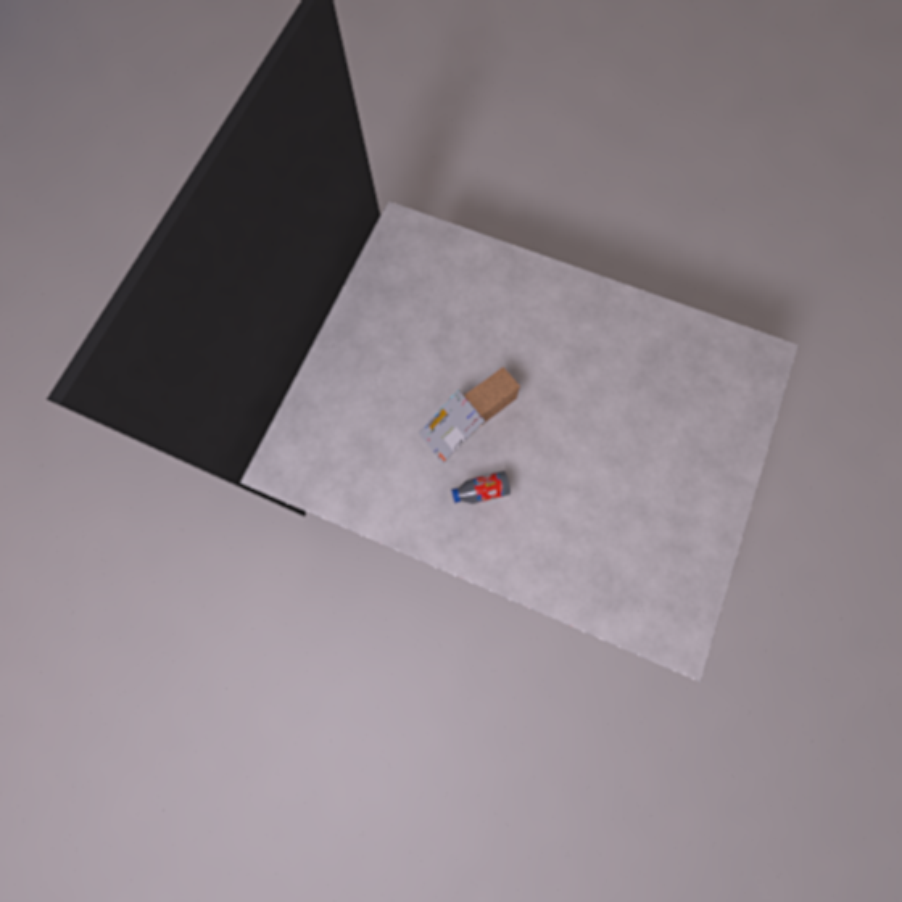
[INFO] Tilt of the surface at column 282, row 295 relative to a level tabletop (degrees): 90°
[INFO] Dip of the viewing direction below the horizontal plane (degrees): 75°
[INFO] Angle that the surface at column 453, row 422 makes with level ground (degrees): 36°
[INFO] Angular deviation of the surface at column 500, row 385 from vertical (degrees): 90°
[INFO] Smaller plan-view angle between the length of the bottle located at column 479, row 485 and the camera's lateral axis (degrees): 14°
